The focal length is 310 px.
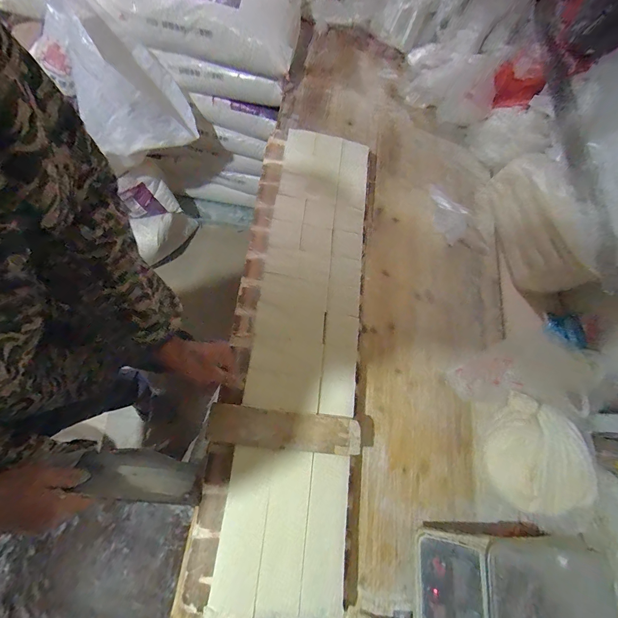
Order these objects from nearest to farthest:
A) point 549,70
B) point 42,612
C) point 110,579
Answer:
point 42,612 → point 110,579 → point 549,70

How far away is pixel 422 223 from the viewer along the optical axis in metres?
0.829

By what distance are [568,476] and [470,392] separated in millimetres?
203

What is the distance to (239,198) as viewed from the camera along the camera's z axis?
1.404m

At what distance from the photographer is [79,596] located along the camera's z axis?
75.9cm

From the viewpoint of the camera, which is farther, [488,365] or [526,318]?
[526,318]

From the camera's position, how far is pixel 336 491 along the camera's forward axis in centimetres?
54.6

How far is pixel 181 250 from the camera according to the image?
141.4 centimetres

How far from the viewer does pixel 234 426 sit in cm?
55.7

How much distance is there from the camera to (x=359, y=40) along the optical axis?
946 mm

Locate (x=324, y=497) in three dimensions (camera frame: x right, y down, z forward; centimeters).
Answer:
(2.7, 33.0, 54.1)

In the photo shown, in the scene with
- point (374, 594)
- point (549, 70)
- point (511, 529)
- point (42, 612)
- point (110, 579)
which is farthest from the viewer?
point (549, 70)

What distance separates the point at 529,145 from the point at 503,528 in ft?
3.162

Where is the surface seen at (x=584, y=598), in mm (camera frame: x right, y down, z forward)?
(457, 481, 514)

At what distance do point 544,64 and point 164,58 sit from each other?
1.079 metres

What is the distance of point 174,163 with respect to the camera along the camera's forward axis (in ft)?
3.961

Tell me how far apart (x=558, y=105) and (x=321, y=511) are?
1118 mm

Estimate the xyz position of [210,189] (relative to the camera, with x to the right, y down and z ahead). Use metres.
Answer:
(-0.438, -0.535, 1.379)

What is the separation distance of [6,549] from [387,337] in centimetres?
96.2

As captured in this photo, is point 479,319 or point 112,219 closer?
point 112,219

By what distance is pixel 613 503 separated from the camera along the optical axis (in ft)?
1.923

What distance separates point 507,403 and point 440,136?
76.1 cm
